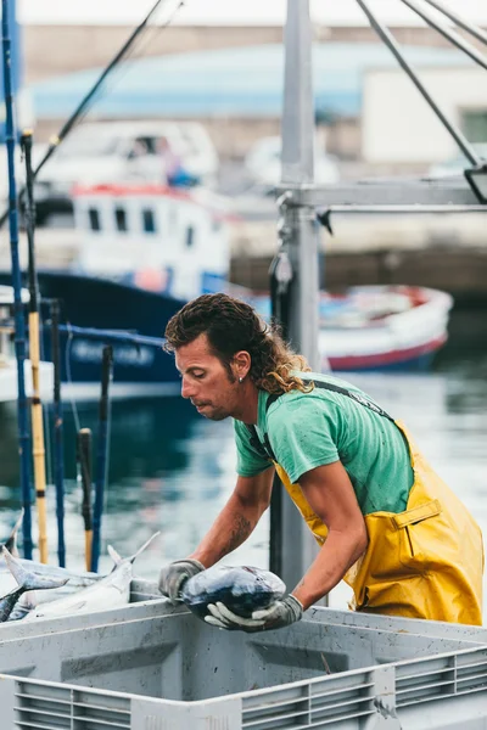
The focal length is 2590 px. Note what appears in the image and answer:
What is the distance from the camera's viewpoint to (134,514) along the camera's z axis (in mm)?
26565

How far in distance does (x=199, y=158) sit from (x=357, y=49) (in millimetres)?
20133

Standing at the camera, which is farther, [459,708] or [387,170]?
[387,170]

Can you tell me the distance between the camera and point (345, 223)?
6627 cm

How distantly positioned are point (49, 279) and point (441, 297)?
46.9 feet

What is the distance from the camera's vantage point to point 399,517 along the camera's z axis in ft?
23.6

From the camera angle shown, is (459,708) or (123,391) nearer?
(459,708)

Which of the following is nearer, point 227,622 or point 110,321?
point 227,622

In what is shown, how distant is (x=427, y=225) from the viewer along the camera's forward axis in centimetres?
6575

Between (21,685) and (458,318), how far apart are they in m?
57.0

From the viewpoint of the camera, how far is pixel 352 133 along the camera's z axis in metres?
76.6

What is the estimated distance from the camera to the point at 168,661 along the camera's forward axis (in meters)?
7.78

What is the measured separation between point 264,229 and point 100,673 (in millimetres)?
56430

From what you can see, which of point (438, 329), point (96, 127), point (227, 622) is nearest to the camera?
point (227, 622)

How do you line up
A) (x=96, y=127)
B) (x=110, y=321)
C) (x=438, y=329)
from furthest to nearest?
(x=96, y=127) > (x=438, y=329) > (x=110, y=321)

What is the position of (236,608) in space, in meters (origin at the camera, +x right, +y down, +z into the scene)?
(-0.02, 0.63, 6.73)

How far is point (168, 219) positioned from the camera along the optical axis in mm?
49545

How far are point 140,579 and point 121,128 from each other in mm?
54987

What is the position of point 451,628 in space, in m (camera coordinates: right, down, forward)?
(0.57, 0.72, 7.06)

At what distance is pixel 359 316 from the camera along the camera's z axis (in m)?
51.1

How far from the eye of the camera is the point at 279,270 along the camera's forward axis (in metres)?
11.3

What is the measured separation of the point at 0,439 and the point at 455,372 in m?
13.7

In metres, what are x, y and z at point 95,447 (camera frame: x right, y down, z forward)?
(-1.85, 1.03, 32.44)
